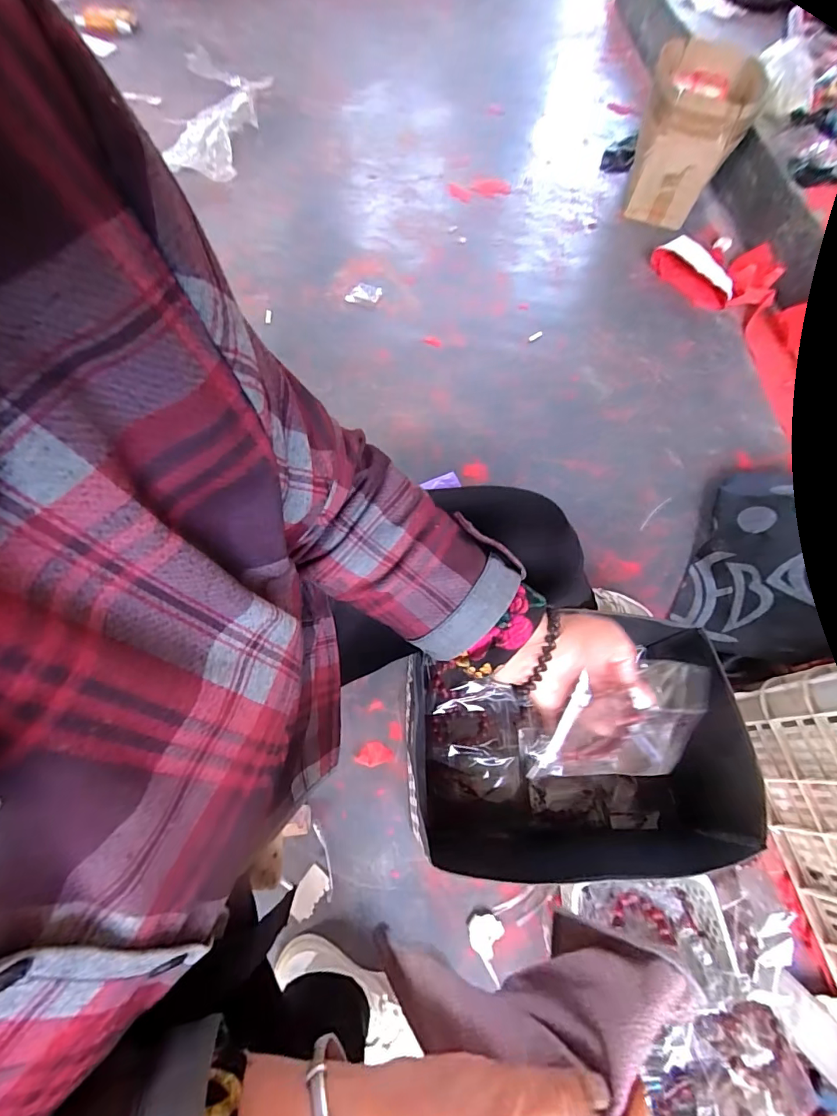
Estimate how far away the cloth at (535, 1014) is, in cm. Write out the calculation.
Opposite edges: (377, 933), (662, 1032)
Real span ≈ 16.4 cm
Span in the image = √((662 - 377)² + (1032 - 933)²) = 302 px
Focal length ≈ 460 px
Distance from the camera = focal length · real span / span in the image = 460 · 16.4 / 302 = 25.0 cm
